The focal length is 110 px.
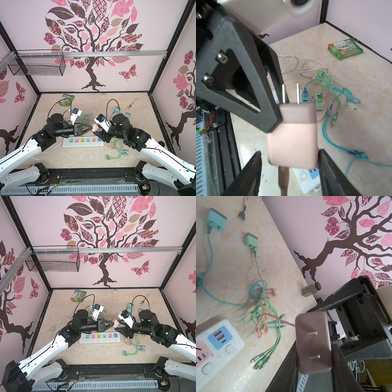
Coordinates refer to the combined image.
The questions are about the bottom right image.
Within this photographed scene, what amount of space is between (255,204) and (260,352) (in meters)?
0.628

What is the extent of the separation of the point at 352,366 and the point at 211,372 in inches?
32.74

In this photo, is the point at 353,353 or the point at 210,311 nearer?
the point at 353,353

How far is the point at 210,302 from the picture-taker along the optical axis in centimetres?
30.9

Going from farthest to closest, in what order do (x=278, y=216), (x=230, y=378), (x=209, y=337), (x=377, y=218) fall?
1. (x=278, y=216)
2. (x=377, y=218)
3. (x=230, y=378)
4. (x=209, y=337)

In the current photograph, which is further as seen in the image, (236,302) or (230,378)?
(236,302)

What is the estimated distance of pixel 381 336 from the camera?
0.384 feet

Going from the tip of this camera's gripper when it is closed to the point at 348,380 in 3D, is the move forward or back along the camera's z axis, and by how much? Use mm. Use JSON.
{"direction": "back", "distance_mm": 38}

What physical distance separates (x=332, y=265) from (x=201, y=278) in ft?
1.909

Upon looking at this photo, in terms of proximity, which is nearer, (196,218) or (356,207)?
(196,218)

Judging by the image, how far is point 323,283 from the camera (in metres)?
0.713

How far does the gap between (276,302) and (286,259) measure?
26.3 centimetres

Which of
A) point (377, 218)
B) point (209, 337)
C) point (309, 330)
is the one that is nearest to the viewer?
point (309, 330)

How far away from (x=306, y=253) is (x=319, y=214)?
0.720ft

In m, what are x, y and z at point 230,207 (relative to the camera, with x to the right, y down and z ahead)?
(-0.234, -0.306, 0.451)

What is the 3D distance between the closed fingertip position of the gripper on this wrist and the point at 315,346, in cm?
1.7

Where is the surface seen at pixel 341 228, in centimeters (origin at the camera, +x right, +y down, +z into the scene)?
(25.9, -33.4, 54.9)

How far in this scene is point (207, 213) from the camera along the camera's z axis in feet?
1.243

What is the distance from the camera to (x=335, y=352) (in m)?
0.079

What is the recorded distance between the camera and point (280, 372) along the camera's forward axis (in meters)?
0.068

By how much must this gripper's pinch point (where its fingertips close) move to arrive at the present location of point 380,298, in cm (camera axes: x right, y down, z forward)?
(9.8, -4.1, 3.3)

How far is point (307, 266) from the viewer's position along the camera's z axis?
0.728 metres

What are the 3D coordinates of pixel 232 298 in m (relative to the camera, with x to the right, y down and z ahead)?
(-0.168, 0.011, 0.347)

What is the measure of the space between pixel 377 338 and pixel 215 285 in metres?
0.375

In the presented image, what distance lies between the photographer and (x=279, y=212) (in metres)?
0.688

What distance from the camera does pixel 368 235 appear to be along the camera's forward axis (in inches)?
19.59

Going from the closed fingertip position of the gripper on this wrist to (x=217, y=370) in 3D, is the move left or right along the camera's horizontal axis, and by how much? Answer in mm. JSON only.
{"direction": "left", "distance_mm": 162}
